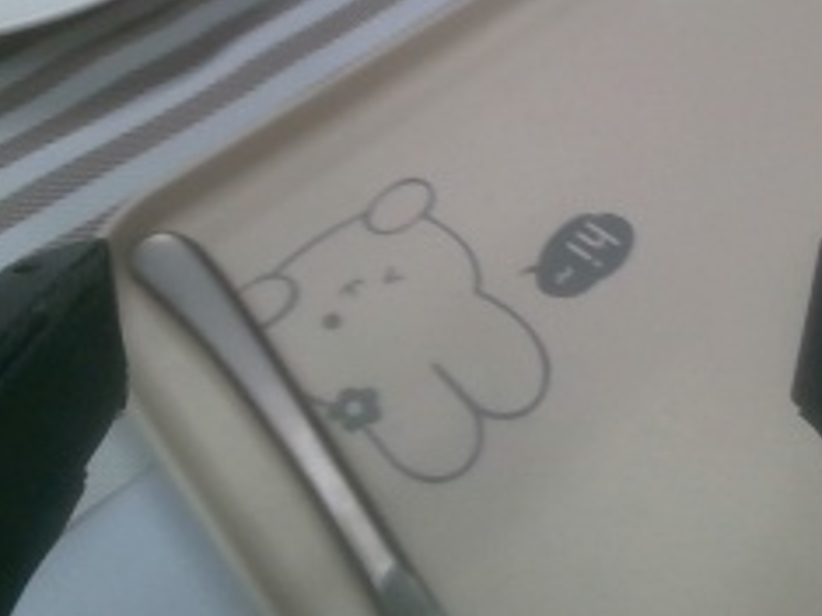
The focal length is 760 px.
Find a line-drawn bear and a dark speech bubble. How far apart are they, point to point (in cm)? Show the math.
Line-drawn bear: pixel (411, 330), depth ≈ 19.0 cm
Dark speech bubble: pixel (582, 253), depth ≈ 20.1 cm
Gap in the image plane ≈ 4.9 cm
Depth gap = 20.1 - 19.0 = 1.1 cm
Distance = √(gap in the image plane² + depth gap²) = √(4.9² + 1.1²) = 5.0 cm
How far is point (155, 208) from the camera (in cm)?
20.3
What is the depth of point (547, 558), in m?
0.161
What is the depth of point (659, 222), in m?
0.205
